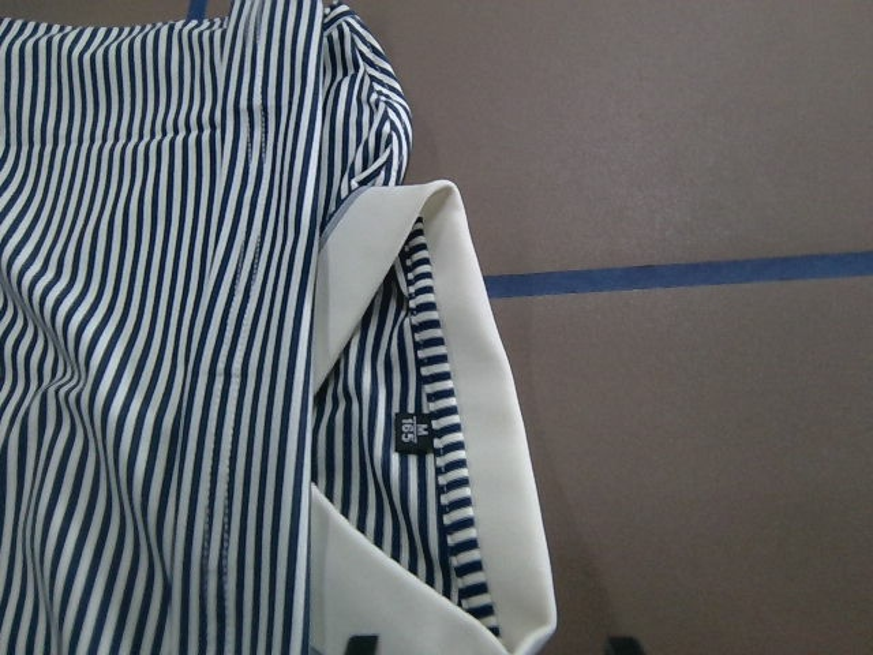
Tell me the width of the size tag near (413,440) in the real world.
1.3 cm

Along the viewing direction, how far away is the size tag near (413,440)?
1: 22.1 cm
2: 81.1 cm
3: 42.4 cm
1

